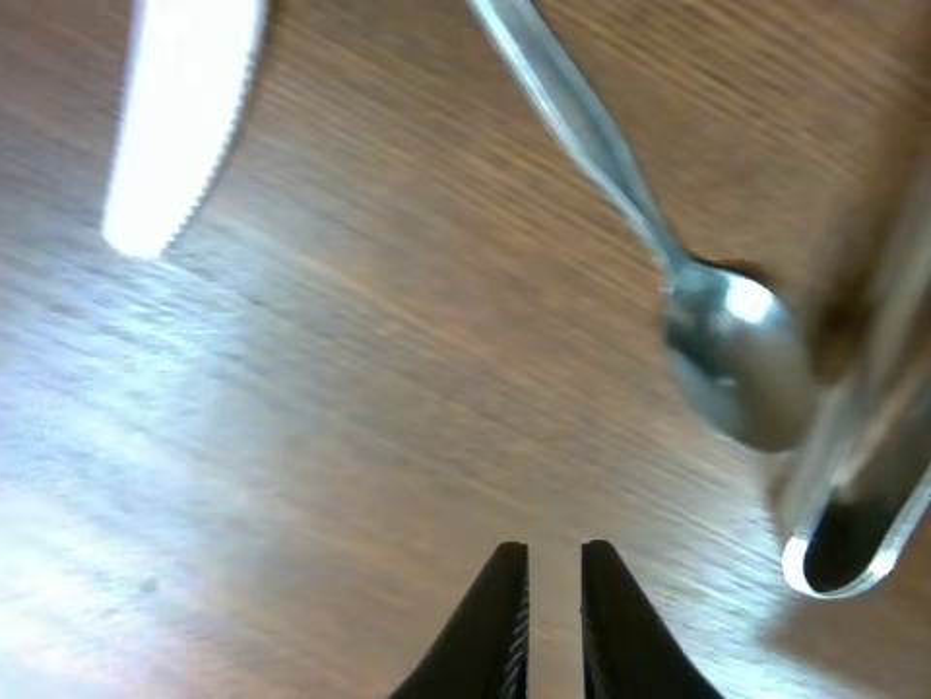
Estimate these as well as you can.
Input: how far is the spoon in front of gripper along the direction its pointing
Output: ~57 millimeters.
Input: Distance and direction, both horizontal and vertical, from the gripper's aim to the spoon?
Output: Right by 38 millimeters, up by 15 millimeters.
